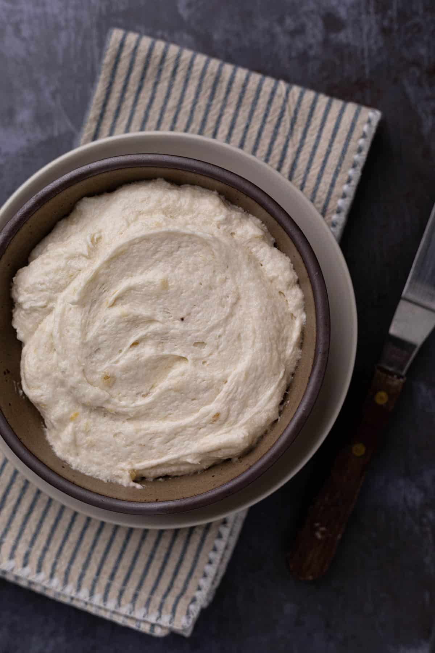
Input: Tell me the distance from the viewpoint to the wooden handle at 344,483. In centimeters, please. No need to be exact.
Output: 44
